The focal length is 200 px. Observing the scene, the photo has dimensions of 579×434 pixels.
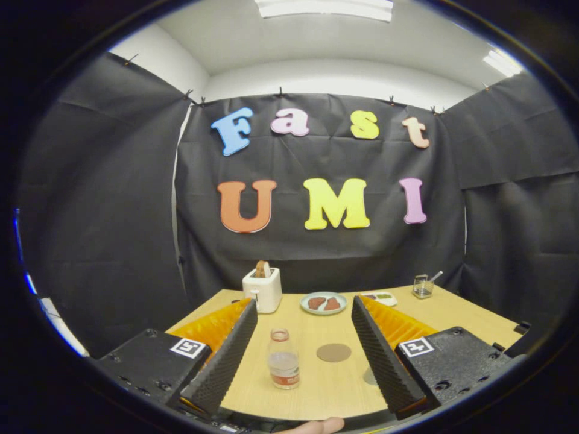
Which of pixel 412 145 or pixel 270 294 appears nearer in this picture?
pixel 270 294

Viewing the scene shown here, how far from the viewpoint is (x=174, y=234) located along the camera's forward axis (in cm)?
97.8

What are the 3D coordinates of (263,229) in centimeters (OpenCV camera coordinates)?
(-13.5, 7.5, 100.7)

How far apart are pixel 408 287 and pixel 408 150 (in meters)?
0.93

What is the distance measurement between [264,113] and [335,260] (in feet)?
3.58

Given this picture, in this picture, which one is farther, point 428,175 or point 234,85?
point 234,85

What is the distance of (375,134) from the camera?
105.0cm

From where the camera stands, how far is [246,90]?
3.745 ft

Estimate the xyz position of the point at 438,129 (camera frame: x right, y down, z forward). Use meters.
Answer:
(1.095, -0.784, 1.026)

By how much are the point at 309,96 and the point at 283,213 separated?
920mm

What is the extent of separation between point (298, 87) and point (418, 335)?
1.56 m

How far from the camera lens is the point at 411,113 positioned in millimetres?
1057

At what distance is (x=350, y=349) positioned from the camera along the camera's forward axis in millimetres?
408

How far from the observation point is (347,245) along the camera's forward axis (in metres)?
0.98

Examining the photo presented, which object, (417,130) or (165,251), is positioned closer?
(165,251)

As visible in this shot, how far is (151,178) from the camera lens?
0.82 m

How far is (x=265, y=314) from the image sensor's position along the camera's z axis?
652mm

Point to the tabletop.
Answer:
(455, 313)
